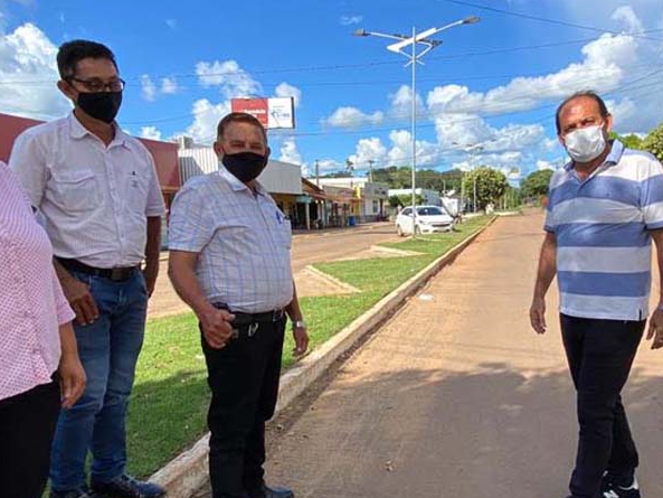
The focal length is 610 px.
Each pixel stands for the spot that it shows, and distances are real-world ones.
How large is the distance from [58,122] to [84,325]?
0.89 meters

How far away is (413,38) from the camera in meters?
23.2

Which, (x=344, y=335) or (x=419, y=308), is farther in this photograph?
(x=419, y=308)

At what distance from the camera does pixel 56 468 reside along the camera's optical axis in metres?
2.77

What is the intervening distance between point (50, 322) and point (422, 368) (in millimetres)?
4326

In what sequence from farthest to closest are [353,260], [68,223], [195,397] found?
[353,260], [195,397], [68,223]

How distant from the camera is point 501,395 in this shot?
4872mm

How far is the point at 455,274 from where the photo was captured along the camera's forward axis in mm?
13378

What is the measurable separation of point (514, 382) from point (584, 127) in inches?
120

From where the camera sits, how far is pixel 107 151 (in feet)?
9.10

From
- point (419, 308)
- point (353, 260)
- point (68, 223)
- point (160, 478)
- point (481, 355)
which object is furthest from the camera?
point (353, 260)

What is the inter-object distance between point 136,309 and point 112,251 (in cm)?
34

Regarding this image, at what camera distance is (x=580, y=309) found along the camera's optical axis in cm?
273

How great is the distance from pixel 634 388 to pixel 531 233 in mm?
25423

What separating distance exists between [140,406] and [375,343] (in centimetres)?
316

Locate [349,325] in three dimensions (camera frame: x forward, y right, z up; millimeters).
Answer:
(7215, 214, -908)

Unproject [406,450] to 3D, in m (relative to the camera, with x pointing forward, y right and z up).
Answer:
(3.83, 0.48, -1.29)

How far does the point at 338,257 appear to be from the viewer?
18899 mm

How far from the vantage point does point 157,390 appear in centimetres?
481

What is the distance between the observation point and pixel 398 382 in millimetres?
5355

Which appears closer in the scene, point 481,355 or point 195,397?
point 195,397

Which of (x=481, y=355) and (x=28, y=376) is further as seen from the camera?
(x=481, y=355)

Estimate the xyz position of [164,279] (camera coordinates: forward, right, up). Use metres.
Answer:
(14.15, -3.83, -0.71)
